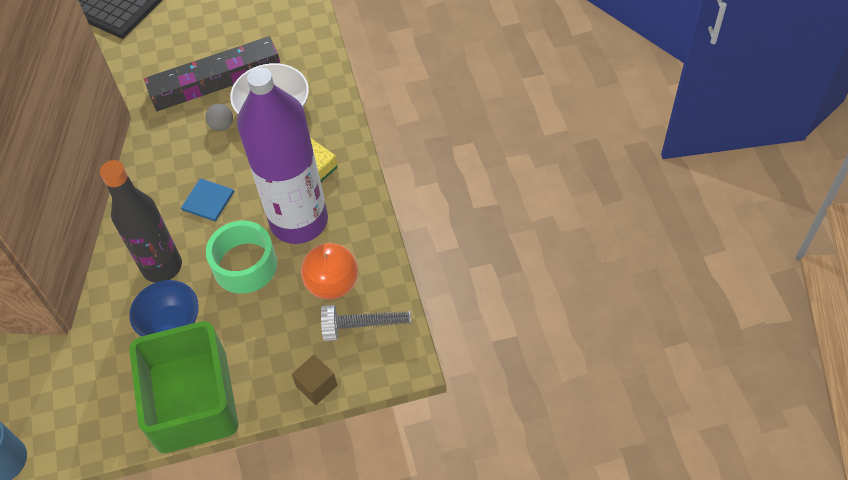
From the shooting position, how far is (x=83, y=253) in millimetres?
1425

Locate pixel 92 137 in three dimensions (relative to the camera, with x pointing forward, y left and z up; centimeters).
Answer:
(144.6, 48.3, 14.9)

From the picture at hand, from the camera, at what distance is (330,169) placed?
150.7 centimetres

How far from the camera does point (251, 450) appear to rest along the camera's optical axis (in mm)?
1972

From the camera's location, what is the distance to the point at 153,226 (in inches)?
52.26

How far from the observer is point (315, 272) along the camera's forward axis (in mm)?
1344

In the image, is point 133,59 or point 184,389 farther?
point 133,59

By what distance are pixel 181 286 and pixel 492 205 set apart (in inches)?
40.12

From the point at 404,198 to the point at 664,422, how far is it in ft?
2.51

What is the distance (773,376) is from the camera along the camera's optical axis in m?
2.00

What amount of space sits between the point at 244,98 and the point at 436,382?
58.0cm

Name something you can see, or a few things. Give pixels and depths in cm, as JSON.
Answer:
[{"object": "box", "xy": [208, 73], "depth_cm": 159.1}, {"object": "bowl", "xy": [163, 307], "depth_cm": 139.7}]

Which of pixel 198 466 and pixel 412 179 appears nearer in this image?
pixel 198 466

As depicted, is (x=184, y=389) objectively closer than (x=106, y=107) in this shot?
Yes

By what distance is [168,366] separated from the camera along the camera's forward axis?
134.8cm

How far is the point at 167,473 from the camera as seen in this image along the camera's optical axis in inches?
76.95

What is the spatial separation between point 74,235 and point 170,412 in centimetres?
29.3

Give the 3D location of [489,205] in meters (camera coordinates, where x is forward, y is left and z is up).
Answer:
(2.263, -0.149, 0.079)
